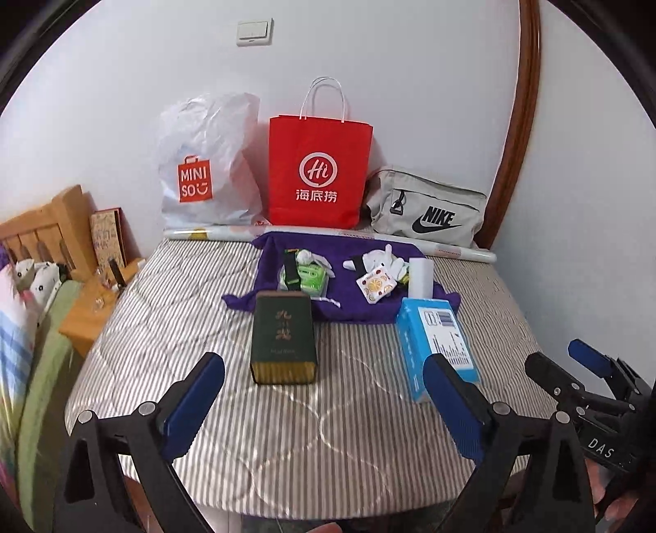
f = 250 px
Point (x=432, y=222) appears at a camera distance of 58 centimeters.
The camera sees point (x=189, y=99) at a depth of 37 centimeters.
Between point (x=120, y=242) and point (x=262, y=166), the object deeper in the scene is point (x=120, y=242).
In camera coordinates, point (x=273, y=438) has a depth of 26 centimeters.
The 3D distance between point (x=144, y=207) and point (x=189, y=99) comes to 42 centimeters.
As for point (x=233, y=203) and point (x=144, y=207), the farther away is point (x=144, y=207).
